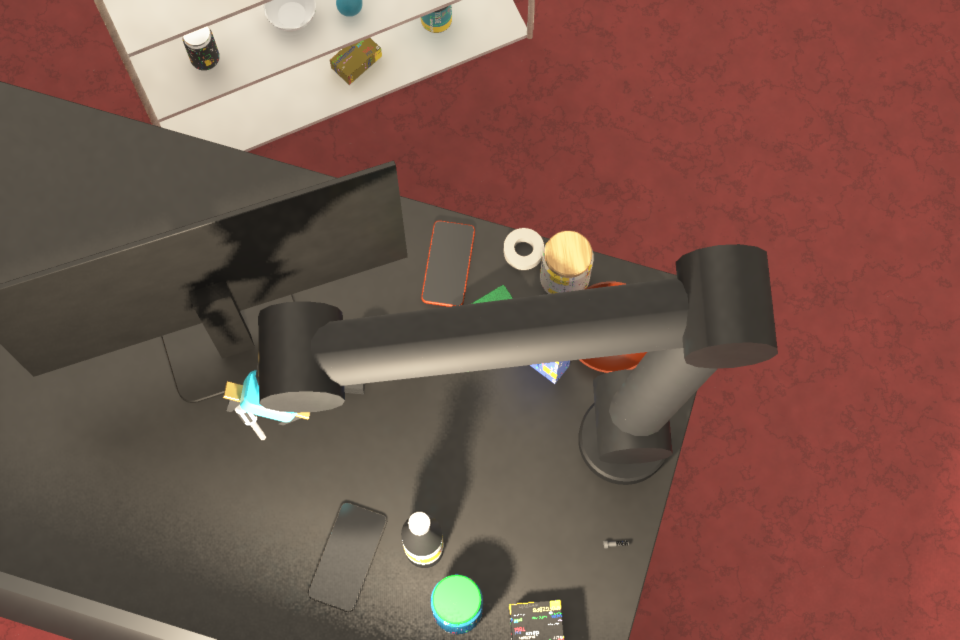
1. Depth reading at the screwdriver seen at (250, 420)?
approx. 7.5ft
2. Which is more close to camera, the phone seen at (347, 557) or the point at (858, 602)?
the phone seen at (347, 557)
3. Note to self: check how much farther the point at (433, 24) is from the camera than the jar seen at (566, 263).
approx. 4.0ft
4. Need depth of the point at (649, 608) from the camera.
approx. 11.1ft
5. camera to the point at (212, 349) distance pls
approx. 8.5ft
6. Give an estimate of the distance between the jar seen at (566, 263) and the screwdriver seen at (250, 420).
approx. 1.9ft
